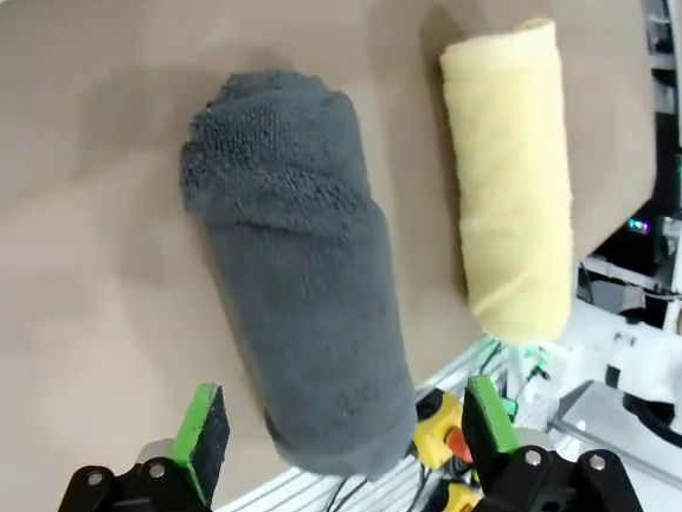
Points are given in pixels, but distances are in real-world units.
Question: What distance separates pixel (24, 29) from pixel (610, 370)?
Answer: 0.754 meters

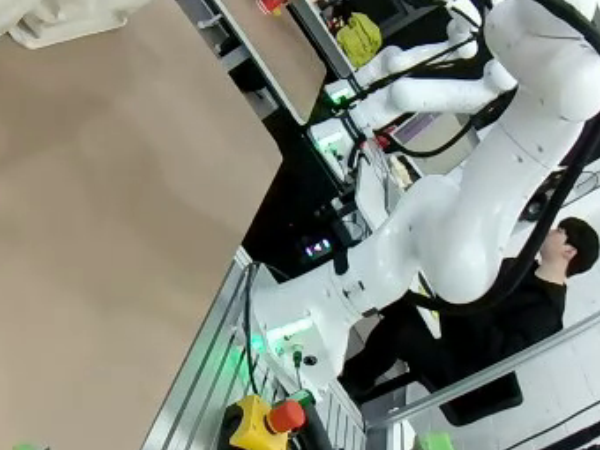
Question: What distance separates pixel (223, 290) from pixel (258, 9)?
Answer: 1.532 meters

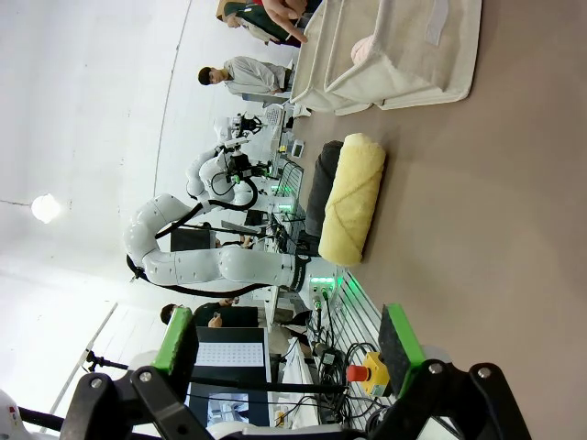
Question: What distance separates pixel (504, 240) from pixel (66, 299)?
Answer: 4.340 meters

